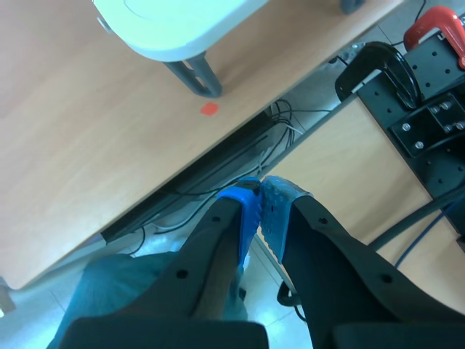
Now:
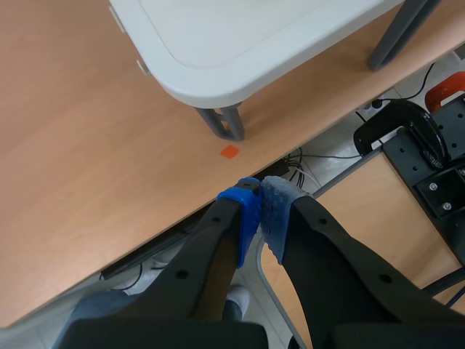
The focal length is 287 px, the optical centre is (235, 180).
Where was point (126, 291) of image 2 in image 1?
[131, 255]
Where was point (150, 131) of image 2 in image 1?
[130, 95]
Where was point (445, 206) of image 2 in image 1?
[417, 145]
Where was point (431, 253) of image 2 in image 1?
[406, 191]
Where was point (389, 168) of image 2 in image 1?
[364, 112]
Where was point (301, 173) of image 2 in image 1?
[290, 129]
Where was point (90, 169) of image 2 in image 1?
[76, 137]
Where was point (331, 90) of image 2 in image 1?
[306, 37]
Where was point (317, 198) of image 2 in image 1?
[297, 147]
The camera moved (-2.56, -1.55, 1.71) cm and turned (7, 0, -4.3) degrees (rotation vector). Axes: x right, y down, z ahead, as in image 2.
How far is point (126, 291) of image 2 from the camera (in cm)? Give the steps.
Same point in image 1: (131, 255)
Lens distortion: small
Corrected for the turn = (131, 255) rotated by (-7, 0, 4.3) degrees = (120, 285)
Shift in x = 120 - 126 = -6 px, too small to triangulate
Depth: about 102.1 cm
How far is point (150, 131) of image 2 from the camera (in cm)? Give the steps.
Same point in image 1: (130, 95)
Lens distortion: small
Corrected for the turn = (130, 95) rotated by (-7, 0, 4.3) degrees = (138, 125)
Shift in x = 138 - 150 = -12 px
Pixels from centre = 138 - 235 = -97 px
Depth = (focal length * move right - pixels from centre * move ahead) / shift = (287 * (-2.56) - (-97) * 1.71) / (-12) = (-734.72 - (-165.87)) / (-12) = -568.85 / (-12) = 47.4 cm
